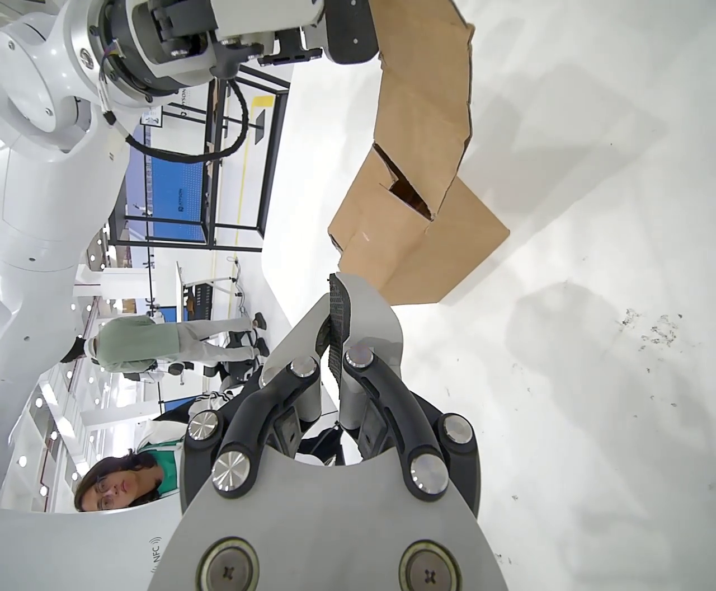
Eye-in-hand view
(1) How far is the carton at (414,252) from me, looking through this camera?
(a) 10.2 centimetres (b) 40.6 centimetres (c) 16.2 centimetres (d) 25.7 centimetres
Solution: (c) 16.2 centimetres
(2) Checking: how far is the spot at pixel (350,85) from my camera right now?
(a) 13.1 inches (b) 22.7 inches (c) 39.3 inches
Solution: (a) 13.1 inches
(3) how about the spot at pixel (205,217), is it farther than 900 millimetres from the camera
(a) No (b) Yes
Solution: (b) Yes
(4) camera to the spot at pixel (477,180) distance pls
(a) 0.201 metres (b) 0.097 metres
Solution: (a) 0.201 metres
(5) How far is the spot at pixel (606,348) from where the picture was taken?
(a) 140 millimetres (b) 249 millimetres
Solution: (a) 140 millimetres
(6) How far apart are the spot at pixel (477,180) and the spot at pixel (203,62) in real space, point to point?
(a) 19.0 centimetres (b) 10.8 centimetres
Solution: (a) 19.0 centimetres
